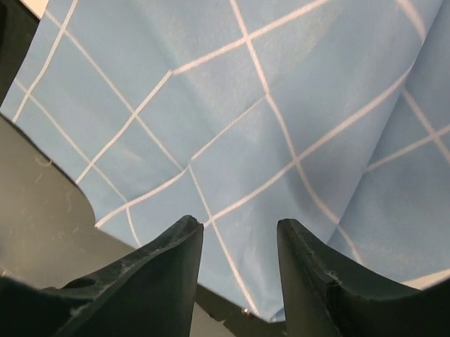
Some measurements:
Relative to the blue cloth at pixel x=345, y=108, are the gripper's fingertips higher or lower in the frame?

The gripper's fingertips are lower in the frame.

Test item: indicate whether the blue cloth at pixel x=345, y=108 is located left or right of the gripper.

Right, no doubt.

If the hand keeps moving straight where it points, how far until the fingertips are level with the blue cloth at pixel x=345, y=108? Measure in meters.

I'd say 0.061 meters.

